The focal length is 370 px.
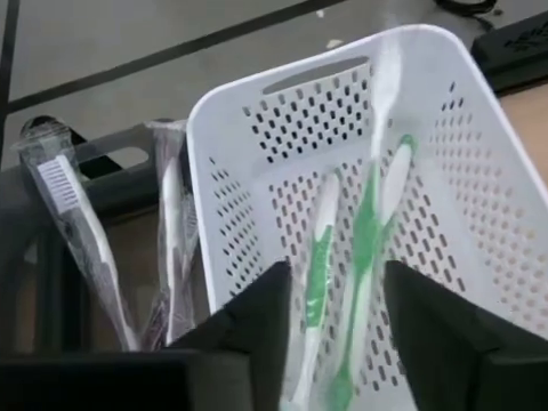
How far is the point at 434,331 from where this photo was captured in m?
0.071

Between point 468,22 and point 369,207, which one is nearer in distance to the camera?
point 369,207

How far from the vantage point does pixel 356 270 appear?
227 mm

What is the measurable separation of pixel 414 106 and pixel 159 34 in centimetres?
168.4

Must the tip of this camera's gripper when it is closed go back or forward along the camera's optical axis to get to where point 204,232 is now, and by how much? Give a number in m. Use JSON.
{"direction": "forward", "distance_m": 0.065}

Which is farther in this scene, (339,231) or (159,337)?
(339,231)

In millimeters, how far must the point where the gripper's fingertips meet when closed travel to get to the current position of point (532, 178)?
100

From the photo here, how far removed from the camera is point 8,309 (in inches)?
9.40

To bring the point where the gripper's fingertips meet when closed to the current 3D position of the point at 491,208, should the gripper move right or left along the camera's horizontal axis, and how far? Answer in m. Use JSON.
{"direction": "right", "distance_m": 0.093}

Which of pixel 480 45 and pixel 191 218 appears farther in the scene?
pixel 480 45

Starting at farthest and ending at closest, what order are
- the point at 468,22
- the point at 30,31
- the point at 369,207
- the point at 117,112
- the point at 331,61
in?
the point at 30,31 > the point at 117,112 > the point at 468,22 > the point at 369,207 > the point at 331,61

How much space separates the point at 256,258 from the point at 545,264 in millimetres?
152

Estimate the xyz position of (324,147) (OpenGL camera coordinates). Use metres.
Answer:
(0.036, 0.040, -0.259)

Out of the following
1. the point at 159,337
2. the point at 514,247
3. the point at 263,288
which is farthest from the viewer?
the point at 159,337

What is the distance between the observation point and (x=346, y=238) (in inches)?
9.40

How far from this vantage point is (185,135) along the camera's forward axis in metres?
0.199

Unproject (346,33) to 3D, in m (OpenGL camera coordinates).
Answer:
(0.278, 0.655, -1.395)

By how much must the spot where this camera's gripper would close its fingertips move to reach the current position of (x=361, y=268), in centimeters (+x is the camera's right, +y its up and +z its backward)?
(3.6, -1.9, -11.7)

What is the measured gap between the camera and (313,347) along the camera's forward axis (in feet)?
0.543

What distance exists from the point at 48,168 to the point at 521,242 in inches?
9.62

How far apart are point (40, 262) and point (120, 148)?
4.62 inches

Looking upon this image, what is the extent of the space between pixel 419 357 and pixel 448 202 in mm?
170

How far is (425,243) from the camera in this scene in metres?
0.228

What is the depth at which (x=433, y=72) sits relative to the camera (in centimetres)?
19.6

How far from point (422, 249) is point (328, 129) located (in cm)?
9.9

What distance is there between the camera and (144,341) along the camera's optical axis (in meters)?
0.220

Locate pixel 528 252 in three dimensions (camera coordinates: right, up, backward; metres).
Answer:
(0.115, -0.021, -0.158)
